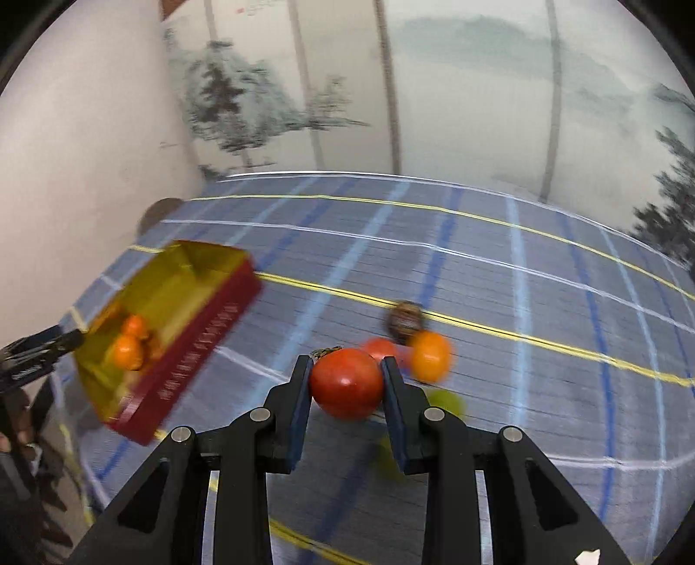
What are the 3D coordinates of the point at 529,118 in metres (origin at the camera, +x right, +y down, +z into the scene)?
(0.510, -0.486, 0.479)

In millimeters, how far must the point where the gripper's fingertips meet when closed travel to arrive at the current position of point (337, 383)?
33

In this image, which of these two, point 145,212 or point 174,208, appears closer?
point 145,212

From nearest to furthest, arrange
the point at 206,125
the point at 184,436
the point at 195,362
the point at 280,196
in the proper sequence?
the point at 184,436, the point at 195,362, the point at 280,196, the point at 206,125

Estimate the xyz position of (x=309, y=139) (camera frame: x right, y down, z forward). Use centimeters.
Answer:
(-15.9, -71.7, 107.3)

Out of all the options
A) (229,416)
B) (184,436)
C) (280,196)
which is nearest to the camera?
(184,436)

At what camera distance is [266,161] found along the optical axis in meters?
1.271

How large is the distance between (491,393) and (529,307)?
112 mm

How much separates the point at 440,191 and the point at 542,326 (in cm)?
31.6

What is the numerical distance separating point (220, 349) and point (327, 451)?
149 mm

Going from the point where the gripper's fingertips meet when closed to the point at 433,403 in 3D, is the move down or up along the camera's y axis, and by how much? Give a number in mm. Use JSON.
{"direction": "down", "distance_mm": 31}

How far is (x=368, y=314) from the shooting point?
25.5 centimetres

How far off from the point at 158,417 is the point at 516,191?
0.950 metres

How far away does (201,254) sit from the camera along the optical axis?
330 mm

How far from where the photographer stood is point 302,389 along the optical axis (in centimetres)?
9.2

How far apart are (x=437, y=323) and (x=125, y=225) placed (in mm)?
1807

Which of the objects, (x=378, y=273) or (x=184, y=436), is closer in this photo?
(x=184, y=436)

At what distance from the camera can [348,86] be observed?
73.2 cm

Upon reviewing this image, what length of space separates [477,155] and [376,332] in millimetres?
713

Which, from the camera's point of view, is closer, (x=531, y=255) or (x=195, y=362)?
(x=195, y=362)

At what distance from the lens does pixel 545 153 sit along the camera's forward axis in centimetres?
51.8

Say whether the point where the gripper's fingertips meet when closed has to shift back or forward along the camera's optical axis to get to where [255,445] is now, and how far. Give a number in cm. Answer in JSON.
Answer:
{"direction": "back", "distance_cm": 6.6}

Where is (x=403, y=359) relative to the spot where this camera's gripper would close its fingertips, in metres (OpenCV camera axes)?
(0.045, 0.013, 0.070)

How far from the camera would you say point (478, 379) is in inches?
7.46

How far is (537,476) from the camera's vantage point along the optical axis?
0.044 metres

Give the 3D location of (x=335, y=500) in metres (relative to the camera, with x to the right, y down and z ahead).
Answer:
(-0.006, 0.137, 0.140)

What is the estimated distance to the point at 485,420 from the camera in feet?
0.538
